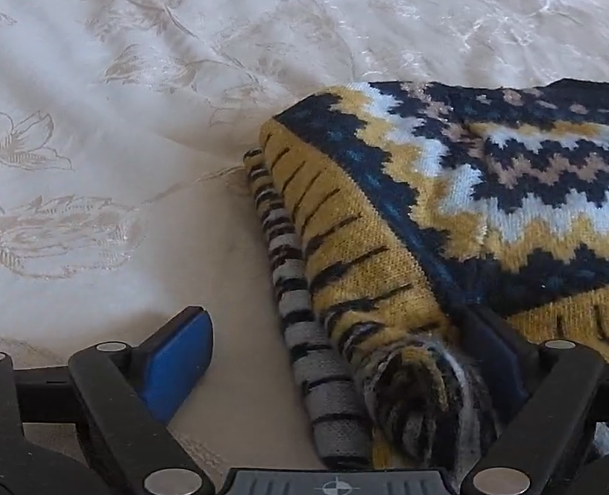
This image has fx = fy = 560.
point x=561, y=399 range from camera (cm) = 8.0
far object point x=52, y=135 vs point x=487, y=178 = point x=52, y=135
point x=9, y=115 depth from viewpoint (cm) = 22.5
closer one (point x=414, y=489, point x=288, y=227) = point x=414, y=489
